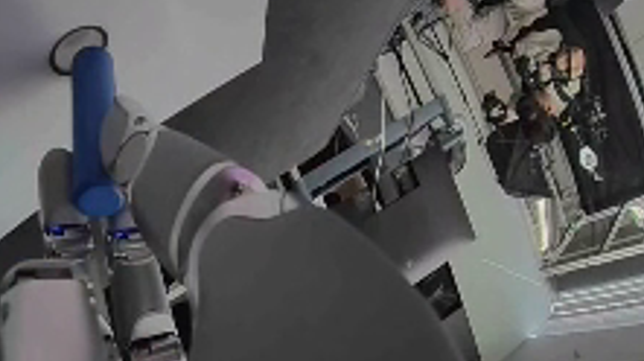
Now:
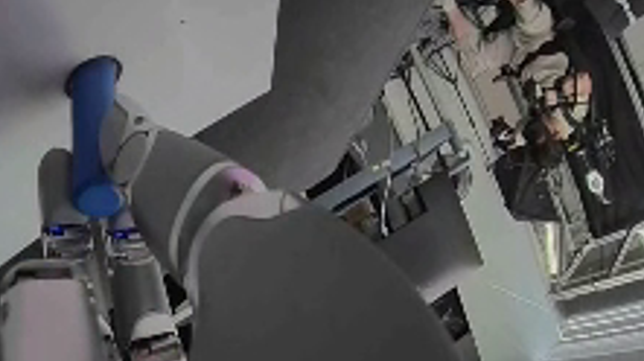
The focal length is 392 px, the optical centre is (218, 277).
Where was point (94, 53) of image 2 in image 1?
[79, 24]
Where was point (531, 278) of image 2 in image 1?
[523, 253]
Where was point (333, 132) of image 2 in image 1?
[325, 106]
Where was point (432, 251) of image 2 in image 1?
[425, 226]
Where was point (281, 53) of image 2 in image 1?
[272, 23]
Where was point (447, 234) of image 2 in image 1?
[439, 209]
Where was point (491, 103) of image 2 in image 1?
[482, 78]
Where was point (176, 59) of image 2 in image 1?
[164, 29]
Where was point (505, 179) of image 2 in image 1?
[497, 154]
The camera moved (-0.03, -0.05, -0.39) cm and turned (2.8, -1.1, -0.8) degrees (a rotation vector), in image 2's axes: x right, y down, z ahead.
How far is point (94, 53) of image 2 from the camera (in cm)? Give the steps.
In image 1: (79, 24)
Lens distortion: too large to triangulate
Depth ≈ 12.4 cm
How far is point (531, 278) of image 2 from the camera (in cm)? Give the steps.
In image 1: (523, 253)
Lens distortion: too large to triangulate
Depth ≈ 280.5 cm
